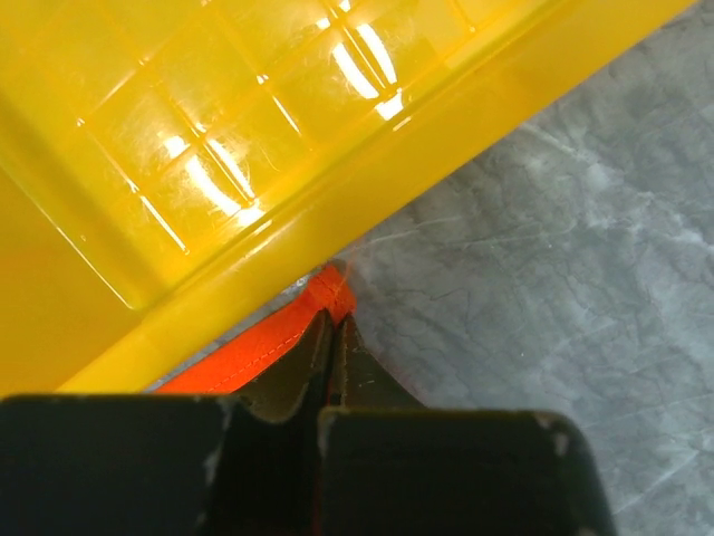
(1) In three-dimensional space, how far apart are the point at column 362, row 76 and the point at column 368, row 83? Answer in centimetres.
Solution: about 0.3 centimetres
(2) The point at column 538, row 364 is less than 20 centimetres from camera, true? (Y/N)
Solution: Y
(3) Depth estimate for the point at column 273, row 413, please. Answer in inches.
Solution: about 2.7 inches
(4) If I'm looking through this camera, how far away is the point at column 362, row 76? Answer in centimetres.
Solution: about 12.7 centimetres
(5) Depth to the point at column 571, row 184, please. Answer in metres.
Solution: about 0.134 metres
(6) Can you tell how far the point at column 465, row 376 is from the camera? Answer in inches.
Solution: about 6.2 inches
